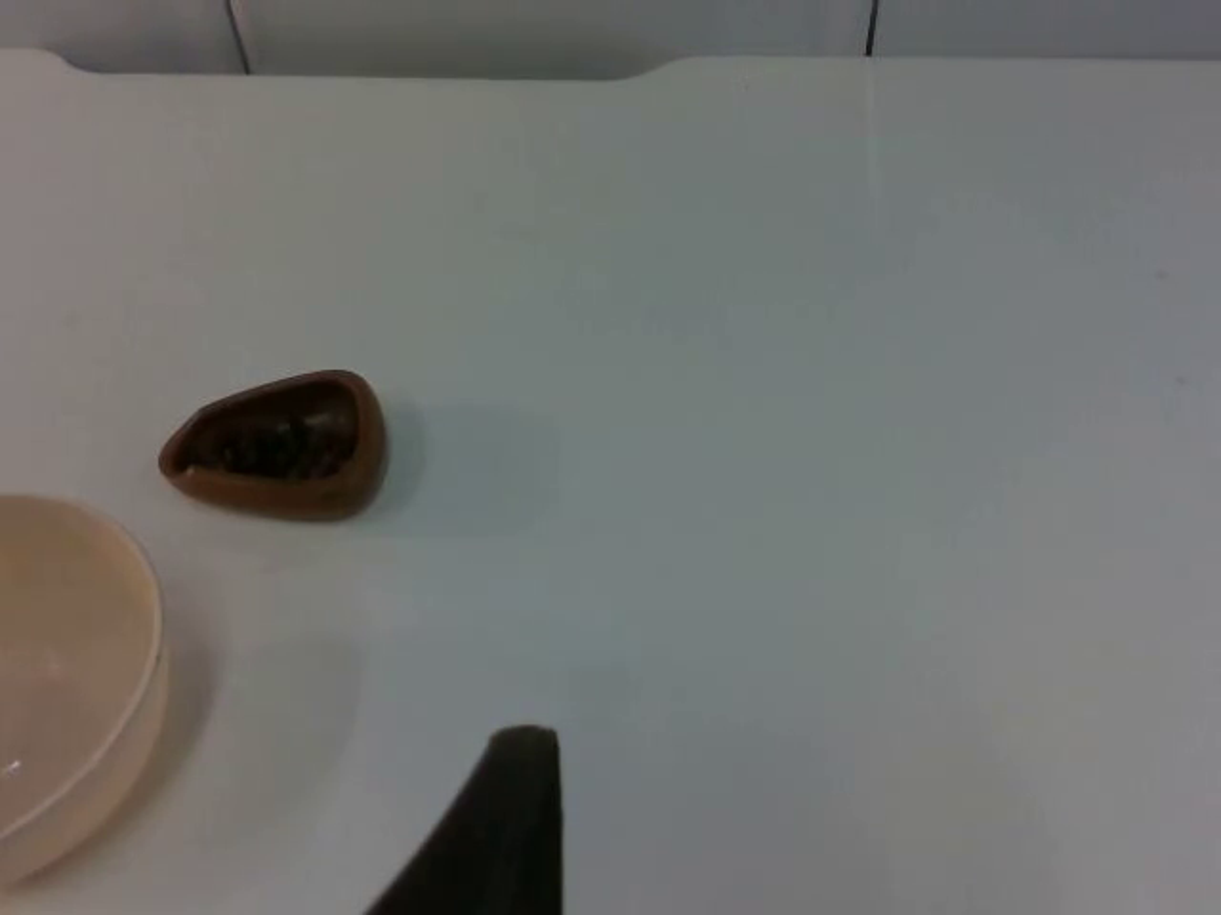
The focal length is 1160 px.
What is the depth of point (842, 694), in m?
0.43
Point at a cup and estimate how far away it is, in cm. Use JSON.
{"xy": [289, 494], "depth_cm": 48.6}
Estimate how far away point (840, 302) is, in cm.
57.6
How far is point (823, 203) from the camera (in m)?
0.63
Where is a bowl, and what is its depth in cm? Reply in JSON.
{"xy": [67, 668], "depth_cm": 45.3}
